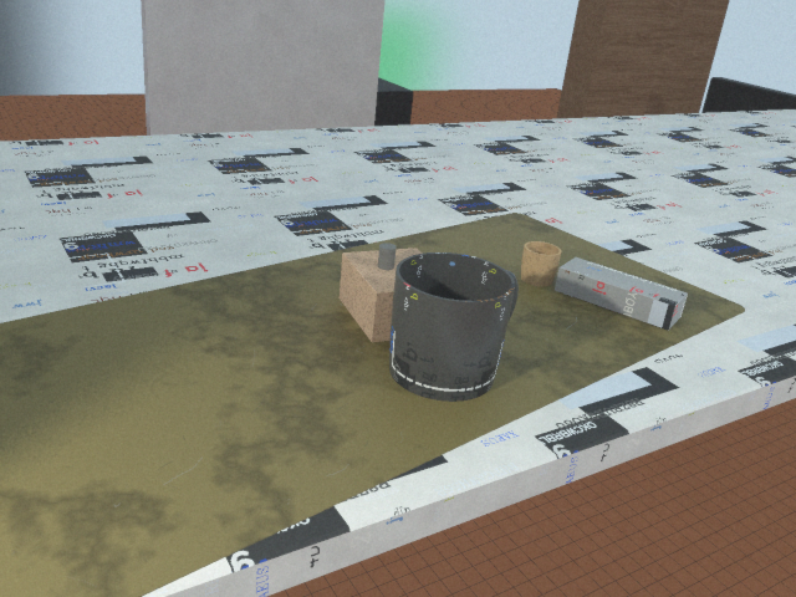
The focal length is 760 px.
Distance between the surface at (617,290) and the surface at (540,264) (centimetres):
7.4
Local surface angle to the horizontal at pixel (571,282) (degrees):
90
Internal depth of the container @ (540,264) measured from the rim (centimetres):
2.9
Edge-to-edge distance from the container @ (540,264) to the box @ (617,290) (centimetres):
0.6
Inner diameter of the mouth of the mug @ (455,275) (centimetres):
7.8
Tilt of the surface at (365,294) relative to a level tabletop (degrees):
90
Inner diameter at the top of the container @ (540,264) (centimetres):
3.1
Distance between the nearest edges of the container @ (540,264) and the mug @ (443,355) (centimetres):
12.6
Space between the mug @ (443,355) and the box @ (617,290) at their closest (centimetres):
12.9
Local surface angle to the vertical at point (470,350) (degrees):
2
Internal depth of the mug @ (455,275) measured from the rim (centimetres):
7.2
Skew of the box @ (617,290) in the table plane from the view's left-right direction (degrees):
36
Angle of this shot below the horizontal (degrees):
26
